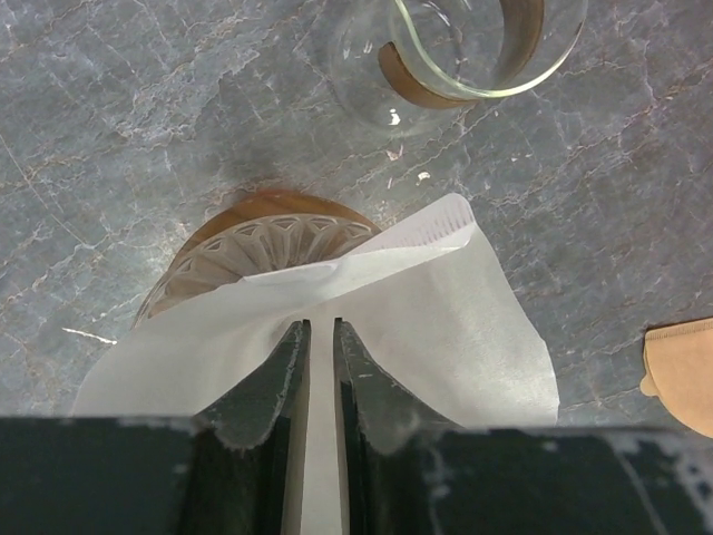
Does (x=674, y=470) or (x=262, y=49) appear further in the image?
(x=262, y=49)

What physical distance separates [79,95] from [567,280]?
1.141 feet

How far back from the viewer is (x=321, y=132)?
0.305 meters

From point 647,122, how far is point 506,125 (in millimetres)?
106

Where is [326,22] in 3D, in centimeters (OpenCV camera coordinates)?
(-1.8, -14.9, 29.2)

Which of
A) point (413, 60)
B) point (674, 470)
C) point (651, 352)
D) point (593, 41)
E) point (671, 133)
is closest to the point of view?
point (674, 470)

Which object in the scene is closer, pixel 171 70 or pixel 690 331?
pixel 171 70

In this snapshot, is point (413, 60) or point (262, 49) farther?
point (262, 49)

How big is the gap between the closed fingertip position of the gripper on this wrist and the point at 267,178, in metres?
0.179

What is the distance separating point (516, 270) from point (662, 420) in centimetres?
19.2

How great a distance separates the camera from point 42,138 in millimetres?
274

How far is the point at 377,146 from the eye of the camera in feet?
1.029

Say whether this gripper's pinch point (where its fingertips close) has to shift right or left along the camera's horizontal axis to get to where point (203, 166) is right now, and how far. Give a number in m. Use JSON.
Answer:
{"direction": "left", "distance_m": 0.085}

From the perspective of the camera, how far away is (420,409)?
0.263 feet

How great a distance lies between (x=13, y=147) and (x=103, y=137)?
0.052m

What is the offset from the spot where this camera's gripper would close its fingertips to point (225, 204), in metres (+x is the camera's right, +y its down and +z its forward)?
(-0.073, -0.059, 0.154)

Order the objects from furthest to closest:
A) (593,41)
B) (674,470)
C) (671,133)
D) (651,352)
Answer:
(651,352) > (671,133) > (593,41) > (674,470)

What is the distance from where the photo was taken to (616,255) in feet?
1.197

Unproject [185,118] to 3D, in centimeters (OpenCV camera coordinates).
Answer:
(-10.5, -9.1, 28.7)

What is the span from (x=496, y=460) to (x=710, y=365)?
18.10 inches

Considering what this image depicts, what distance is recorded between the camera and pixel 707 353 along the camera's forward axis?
39.5 centimetres

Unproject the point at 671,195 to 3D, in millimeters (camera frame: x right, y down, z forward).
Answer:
(229, -53, 363)

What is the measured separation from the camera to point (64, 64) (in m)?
0.268

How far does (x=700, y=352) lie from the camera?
39.4cm

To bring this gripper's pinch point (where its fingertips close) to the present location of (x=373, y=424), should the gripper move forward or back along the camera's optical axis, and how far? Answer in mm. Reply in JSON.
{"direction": "back", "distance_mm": 79}

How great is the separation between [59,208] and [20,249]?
0.036 meters

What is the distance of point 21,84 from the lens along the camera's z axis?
0.266 meters
